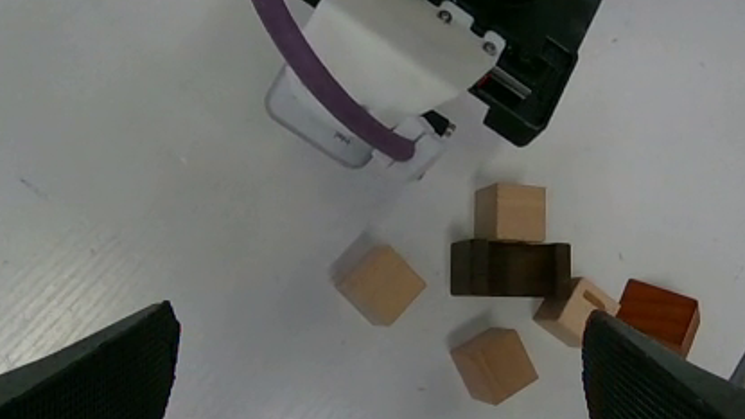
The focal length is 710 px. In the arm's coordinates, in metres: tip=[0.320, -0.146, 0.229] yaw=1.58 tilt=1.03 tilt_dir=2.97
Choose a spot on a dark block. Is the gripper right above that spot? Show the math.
Dark block: at (508, 268)
Going straight down, the gripper lands at: (268, 320)
Error right in the image ≈ 0.128 m
Error up in the image ≈ 0.030 m
Image right, in the arm's axes = (cos(yaw), sin(yaw)) = (cos(1.58), sin(1.58)) = (-0.009, 1.000)
Image up, in the arm's axes = (-sin(yaw), cos(yaw)) = (-1.000, -0.009)
Move = error right · image right + error up · image up = 0.128 · (-0.009, 1.000) + 0.030 · (-1.000, -0.009) = (-0.031, 0.128) m
New position = tip + move = (0.320, -0.146) + (-0.031, 0.128) = (0.289, -0.018) m
Length of the move = √((-0.031)² + 0.128²) = 0.132 m
Lined up (within 0.02 m)? 0.132 ≥ 0.02, so no
